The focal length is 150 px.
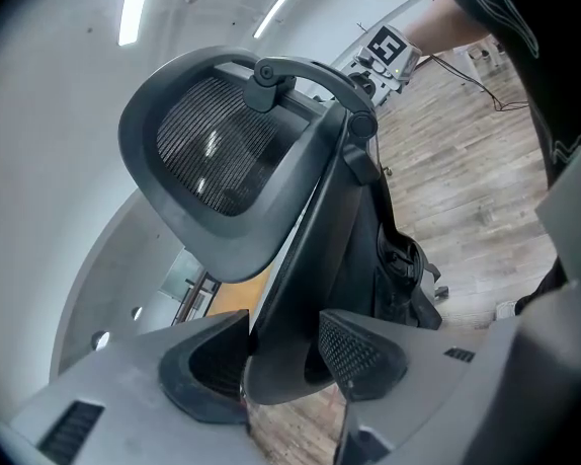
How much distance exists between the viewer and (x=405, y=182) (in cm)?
130.0

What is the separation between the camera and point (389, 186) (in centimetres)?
145.3

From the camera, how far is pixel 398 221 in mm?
1193

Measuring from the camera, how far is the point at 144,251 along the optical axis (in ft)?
11.94

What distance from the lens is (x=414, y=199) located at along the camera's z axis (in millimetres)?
1143

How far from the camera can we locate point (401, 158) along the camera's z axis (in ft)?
4.84

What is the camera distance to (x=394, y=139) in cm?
172.3
